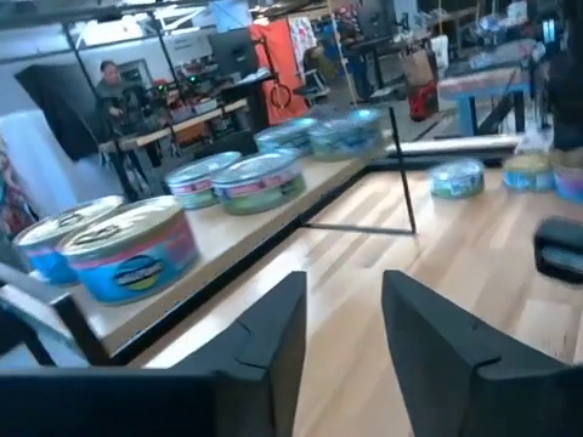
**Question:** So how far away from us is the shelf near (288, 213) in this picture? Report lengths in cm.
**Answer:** 34.7 centimeters

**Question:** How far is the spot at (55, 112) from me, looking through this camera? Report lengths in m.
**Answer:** 3.267 meters

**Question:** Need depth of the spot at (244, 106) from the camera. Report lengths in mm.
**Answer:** 4370 millimeters

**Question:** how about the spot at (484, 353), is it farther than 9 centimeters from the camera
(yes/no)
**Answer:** No

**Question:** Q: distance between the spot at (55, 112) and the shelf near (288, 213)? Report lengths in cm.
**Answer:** 358.4 centimeters

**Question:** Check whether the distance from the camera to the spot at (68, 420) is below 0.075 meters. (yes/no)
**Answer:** Yes

